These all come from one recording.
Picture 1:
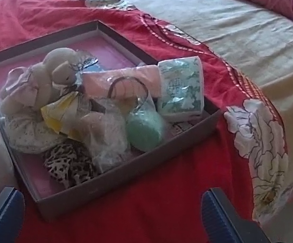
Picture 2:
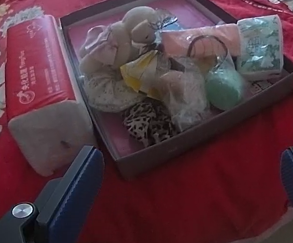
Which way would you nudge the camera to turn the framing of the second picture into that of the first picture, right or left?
right
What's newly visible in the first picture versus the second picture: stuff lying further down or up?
up
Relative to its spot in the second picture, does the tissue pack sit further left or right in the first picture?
left
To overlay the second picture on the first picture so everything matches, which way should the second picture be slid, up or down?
down
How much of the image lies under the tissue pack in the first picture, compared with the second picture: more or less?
less
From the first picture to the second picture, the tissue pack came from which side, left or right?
left
